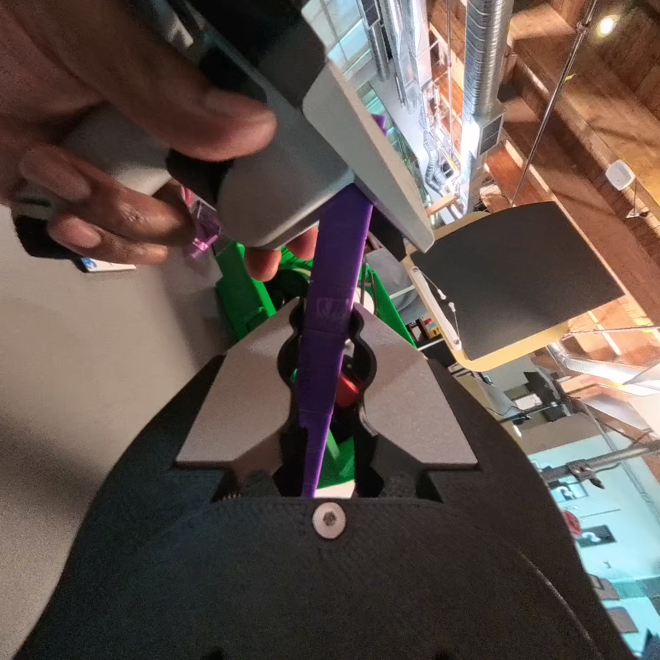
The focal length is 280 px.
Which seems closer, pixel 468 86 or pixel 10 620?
pixel 10 620

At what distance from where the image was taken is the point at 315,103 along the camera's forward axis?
78 millimetres

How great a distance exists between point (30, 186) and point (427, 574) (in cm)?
16.9

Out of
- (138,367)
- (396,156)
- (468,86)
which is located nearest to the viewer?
(396,156)

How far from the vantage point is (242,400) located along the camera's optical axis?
79 millimetres

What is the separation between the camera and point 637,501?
4786 millimetres

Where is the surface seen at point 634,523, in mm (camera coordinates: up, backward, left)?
(-3330, -4760, -5233)

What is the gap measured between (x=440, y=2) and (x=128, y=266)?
21.233 feet

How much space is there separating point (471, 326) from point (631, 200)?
14.118 ft

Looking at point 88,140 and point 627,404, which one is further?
point 627,404

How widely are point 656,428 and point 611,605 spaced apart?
5846mm

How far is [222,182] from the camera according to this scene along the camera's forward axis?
0.096m

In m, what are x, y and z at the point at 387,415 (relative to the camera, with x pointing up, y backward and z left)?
(-0.023, -0.076, -0.016)

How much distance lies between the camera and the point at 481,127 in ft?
11.823

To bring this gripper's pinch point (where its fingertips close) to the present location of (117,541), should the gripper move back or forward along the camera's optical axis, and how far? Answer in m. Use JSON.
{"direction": "back", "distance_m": 0.103}

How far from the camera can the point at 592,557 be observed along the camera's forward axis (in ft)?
16.052

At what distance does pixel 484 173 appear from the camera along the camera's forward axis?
499.9 cm

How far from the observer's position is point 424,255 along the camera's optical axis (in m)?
0.656

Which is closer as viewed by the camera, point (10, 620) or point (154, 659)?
point (154, 659)

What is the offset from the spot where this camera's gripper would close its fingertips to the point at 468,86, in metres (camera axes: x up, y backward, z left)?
(2.921, -3.180, -1.664)

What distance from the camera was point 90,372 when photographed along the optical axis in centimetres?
14.1

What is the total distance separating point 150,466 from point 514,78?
19.085 ft

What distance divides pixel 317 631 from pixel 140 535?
3.6cm

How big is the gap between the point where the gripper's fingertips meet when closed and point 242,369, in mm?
74

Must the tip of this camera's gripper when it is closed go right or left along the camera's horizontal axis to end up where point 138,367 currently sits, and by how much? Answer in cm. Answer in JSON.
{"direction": "left", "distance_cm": 11.0}

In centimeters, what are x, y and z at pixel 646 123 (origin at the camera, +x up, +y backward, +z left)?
(188.7, -252.7, -288.8)

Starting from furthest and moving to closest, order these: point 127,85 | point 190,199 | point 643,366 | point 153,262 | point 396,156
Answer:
point 643,366 > point 190,199 > point 153,262 > point 396,156 > point 127,85
